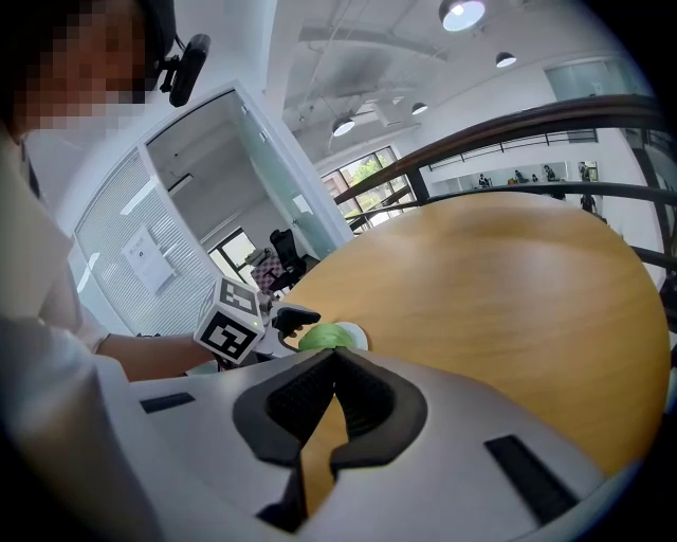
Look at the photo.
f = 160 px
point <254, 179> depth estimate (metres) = 3.25
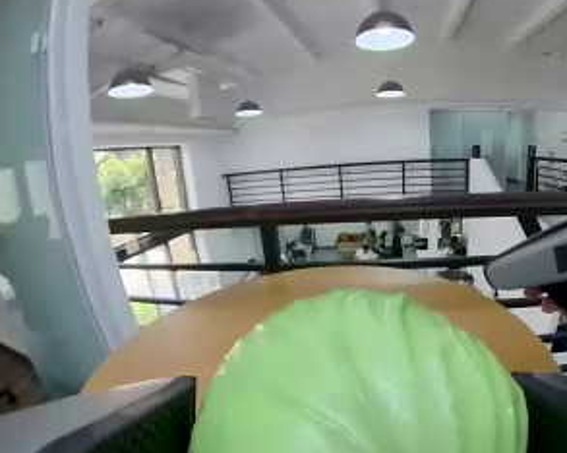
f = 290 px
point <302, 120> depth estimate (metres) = 6.50
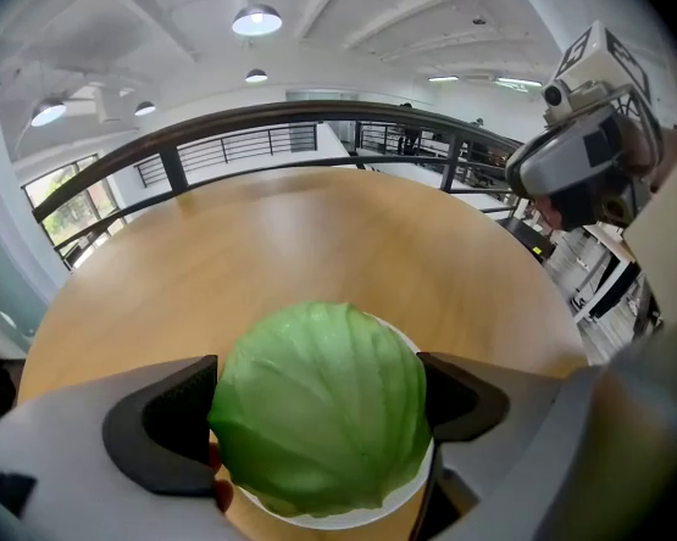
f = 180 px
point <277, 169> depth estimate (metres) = 0.57
